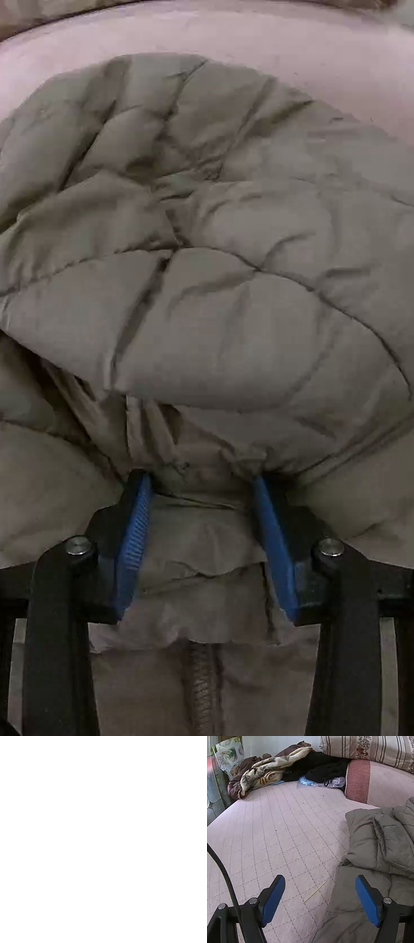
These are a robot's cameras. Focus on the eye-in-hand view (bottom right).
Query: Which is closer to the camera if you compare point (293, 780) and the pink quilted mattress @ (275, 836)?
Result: The pink quilted mattress @ (275, 836), I think.
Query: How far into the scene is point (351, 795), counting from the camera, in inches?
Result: It's 20 inches away.
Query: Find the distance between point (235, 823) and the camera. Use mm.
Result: 360 millimetres, roughly.
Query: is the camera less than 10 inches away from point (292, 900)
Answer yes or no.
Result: yes
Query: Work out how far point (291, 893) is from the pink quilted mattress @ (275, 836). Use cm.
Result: 16 centimetres or so.
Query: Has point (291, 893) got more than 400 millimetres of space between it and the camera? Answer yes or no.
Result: no
